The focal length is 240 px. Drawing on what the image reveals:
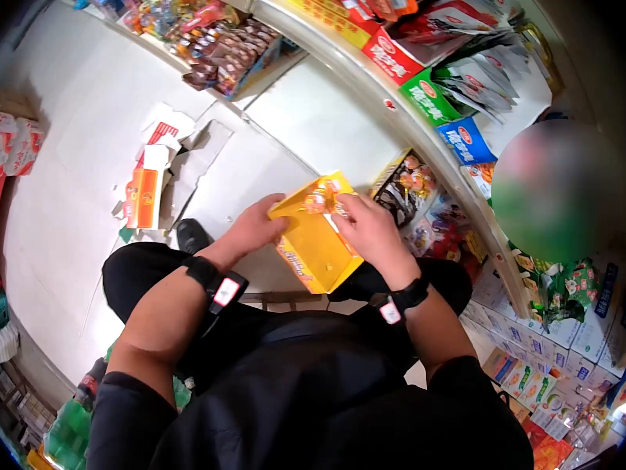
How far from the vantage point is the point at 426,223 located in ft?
2.216

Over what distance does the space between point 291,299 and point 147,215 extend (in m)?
0.601

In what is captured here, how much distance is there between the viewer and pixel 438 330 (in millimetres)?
328

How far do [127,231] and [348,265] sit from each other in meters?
0.709

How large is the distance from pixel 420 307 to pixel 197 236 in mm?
710

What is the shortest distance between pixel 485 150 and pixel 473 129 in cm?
3.1

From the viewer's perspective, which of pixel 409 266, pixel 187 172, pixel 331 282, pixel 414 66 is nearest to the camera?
pixel 414 66

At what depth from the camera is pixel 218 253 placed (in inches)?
13.47

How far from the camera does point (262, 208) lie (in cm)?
42.1

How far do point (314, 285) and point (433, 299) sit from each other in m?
0.231

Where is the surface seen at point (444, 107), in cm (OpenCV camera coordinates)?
(15.6, -15.1, 22.5)

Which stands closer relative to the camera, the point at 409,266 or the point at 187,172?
the point at 409,266

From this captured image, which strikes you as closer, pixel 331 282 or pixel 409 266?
pixel 409 266

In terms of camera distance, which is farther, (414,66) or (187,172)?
(187,172)

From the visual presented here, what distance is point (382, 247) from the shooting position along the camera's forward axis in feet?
1.167

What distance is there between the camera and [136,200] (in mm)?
639

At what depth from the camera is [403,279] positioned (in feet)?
1.157

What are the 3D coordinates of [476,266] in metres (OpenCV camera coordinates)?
(0.585, 0.109, 0.715)

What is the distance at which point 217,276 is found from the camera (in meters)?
0.335

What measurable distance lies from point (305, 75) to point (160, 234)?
69.1 cm

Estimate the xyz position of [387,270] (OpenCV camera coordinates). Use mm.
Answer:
(116, 54, 359)

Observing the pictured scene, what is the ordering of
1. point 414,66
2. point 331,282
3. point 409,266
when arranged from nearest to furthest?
point 414,66 → point 409,266 → point 331,282

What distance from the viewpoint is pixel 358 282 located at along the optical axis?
2.188ft
